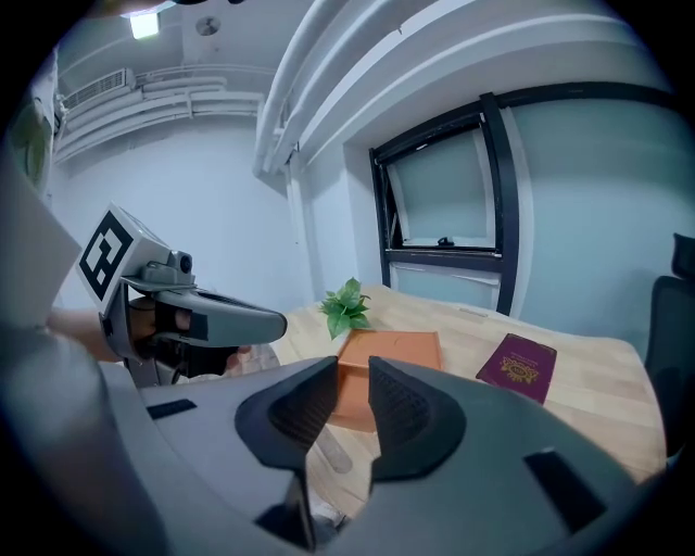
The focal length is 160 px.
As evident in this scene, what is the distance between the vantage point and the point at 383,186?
1233mm

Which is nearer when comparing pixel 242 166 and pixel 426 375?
pixel 426 375

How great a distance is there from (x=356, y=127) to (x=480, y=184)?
2.920 feet

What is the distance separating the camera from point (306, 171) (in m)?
1.620

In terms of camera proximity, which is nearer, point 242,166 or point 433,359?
point 433,359

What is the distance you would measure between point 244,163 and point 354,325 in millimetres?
2223

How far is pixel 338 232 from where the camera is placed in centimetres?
139.0

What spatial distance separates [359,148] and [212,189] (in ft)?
5.370

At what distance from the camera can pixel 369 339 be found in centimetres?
43.6

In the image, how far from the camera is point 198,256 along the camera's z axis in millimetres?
1415

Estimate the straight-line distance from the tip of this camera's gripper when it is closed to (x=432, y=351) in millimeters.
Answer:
341

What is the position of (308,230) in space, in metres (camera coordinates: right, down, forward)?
(-0.443, -0.506, 1.753)

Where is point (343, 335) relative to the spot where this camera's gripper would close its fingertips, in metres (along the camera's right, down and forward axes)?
(-0.012, 0.161, 0.472)

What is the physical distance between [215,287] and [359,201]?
1.776m

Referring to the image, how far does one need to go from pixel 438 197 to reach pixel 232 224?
203.2cm

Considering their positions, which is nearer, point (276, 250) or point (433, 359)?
point (433, 359)

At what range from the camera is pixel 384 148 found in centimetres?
108.5

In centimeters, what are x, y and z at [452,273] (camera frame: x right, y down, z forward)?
(68.8, -2.2, 98.9)

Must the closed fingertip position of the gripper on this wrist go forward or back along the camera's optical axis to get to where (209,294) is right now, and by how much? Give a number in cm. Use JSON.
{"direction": "forward", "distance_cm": 2.8}

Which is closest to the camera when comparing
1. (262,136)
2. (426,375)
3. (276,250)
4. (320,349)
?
(426,375)

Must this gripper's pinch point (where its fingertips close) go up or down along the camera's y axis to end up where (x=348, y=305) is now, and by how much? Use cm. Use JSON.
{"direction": "down", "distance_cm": 3.2}

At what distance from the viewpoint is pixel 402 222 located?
1.348 metres

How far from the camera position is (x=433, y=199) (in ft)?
3.521

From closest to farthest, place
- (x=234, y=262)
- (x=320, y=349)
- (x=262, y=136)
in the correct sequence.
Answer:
(x=320, y=349) < (x=262, y=136) < (x=234, y=262)

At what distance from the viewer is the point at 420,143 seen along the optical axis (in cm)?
84.9

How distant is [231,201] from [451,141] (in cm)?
213.6

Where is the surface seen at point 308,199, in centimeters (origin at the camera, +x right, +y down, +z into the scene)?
(-44.2, -85.2, 168.6)
